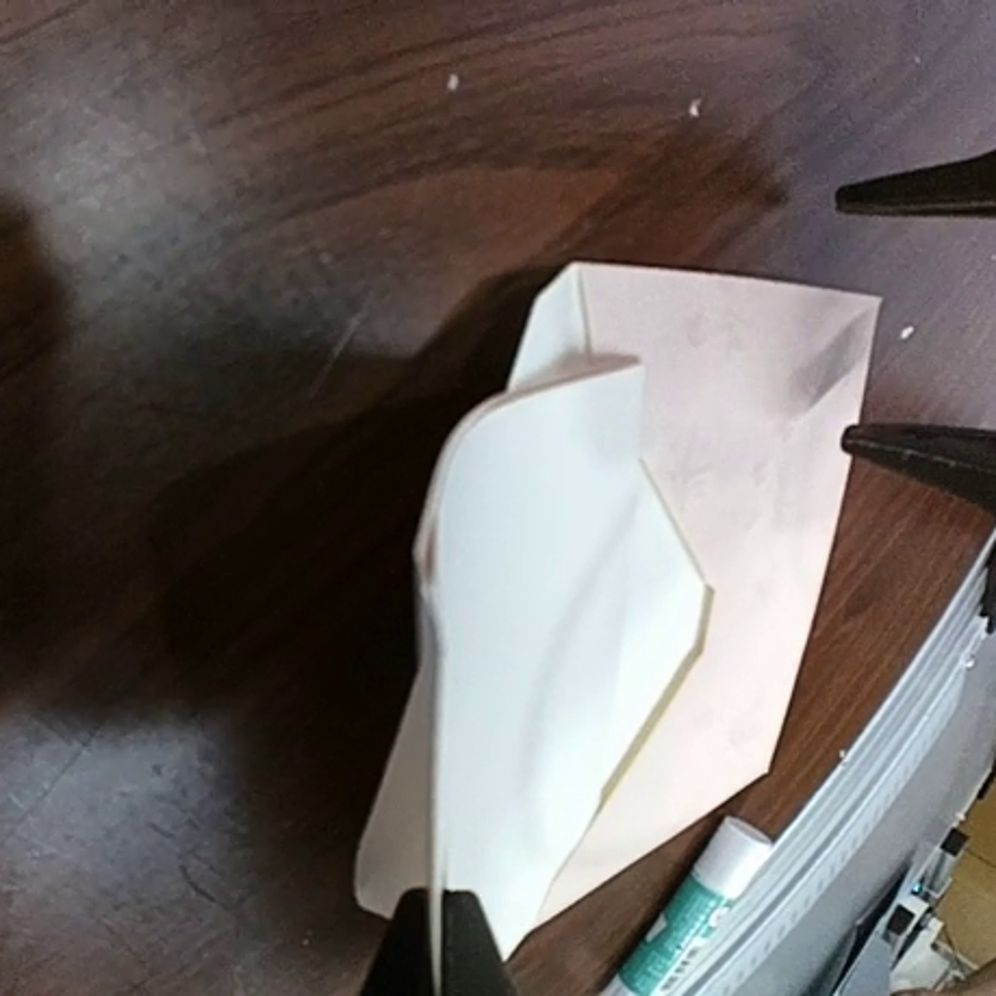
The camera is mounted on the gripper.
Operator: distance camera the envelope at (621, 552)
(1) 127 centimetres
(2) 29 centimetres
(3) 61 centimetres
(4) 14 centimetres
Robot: 4
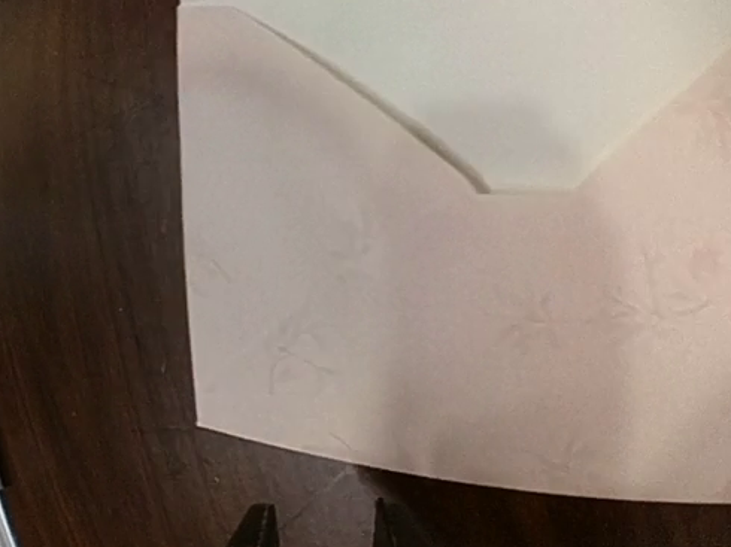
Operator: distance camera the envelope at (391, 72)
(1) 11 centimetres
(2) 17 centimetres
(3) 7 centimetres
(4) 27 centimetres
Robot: 1
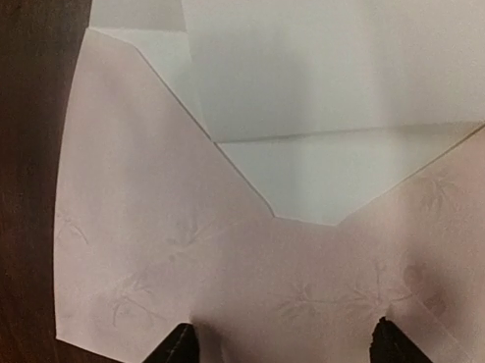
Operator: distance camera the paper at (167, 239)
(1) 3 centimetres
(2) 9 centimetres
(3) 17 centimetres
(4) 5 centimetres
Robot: 2
